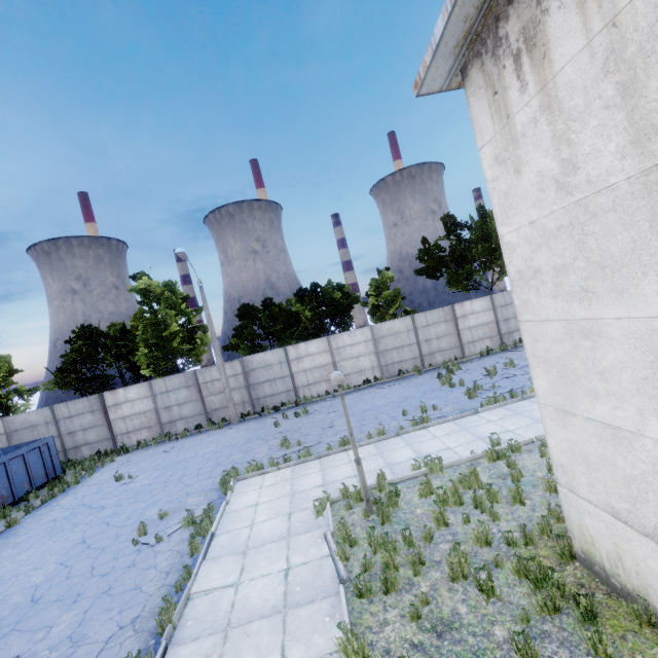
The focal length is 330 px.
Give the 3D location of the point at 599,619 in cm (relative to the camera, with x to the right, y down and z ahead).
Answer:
(357, 383, 434)

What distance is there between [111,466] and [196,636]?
49.6ft

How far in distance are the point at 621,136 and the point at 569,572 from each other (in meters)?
6.02

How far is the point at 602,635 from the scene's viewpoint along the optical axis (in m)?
4.14

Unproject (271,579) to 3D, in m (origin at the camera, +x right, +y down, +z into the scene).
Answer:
(-1.13, 4.94, 6.50)

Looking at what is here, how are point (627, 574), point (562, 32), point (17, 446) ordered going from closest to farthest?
1. point (562, 32)
2. point (627, 574)
3. point (17, 446)

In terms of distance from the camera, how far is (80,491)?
14516 mm

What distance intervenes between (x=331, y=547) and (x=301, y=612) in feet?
4.46

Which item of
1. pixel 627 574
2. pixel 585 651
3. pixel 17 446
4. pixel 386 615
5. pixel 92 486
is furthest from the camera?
pixel 17 446

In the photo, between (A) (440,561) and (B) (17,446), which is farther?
(B) (17,446)

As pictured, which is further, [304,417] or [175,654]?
[304,417]

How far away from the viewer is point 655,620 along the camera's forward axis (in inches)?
160

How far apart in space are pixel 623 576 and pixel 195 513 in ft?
32.7

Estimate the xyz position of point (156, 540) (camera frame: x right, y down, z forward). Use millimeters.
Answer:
(-4621, 5669, 8828)

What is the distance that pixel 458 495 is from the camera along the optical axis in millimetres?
7523

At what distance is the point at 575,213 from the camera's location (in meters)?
3.79

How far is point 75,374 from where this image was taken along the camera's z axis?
889 inches

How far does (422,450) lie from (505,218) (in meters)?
7.75

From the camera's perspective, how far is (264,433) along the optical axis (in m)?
16.5

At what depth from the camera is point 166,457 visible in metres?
16.6

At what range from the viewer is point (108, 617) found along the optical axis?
6562 millimetres

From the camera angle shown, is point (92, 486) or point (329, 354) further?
point (329, 354)

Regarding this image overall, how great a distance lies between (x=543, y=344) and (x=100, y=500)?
16021 mm
